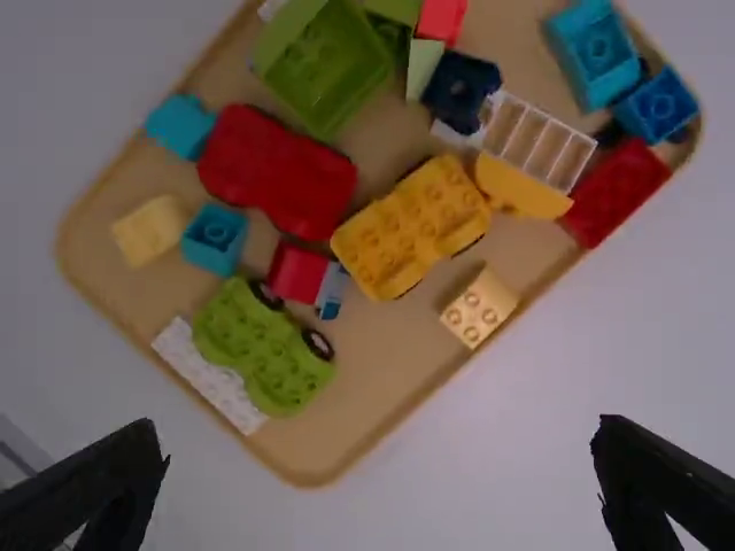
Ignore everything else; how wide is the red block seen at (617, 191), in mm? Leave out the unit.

38

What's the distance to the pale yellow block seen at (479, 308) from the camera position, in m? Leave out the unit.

0.292

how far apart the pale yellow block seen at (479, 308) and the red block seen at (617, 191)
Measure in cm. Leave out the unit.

11.1

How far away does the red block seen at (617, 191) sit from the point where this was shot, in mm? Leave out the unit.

275

